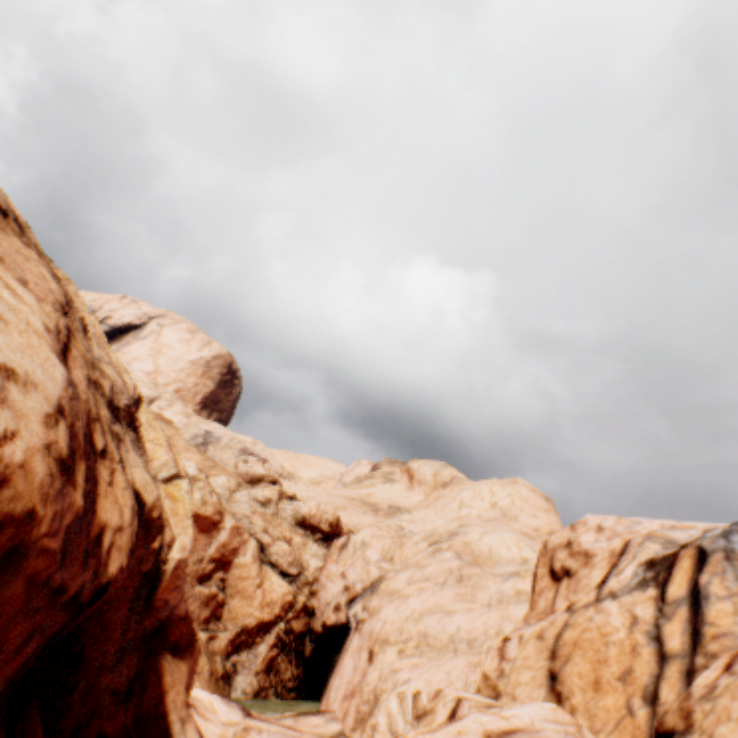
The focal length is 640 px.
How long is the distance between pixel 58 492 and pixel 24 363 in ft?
4.57

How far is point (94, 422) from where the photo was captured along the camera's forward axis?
30.0 feet

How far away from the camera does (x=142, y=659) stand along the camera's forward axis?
14.3 m

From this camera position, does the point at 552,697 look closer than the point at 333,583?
Yes

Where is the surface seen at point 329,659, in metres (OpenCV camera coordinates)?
(-2.01, 15.46, 34.95)

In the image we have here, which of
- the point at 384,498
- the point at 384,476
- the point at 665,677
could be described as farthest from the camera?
the point at 384,476

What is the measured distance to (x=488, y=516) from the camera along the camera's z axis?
3790 cm

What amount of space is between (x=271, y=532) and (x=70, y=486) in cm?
3042

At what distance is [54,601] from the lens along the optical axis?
7.14m

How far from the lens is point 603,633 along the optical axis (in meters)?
18.9

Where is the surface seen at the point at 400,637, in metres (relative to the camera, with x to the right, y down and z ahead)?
(1.33, 10.48, 25.44)

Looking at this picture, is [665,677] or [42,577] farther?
[665,677]

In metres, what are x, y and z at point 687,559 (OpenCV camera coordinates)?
(8.98, 5.32, 17.70)

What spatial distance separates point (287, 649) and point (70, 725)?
25.1 m

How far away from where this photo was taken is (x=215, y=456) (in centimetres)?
7921

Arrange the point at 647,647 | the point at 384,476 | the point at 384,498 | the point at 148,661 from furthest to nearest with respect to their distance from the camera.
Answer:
the point at 384,476 → the point at 384,498 → the point at 647,647 → the point at 148,661

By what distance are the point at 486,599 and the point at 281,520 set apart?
585 inches

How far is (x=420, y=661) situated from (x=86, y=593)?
18.9 metres

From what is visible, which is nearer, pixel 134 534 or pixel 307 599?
pixel 134 534

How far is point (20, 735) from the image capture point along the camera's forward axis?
8.01 m

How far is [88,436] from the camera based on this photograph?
28.3ft

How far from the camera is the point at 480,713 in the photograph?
18.8 m

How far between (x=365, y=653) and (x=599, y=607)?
10.7 metres
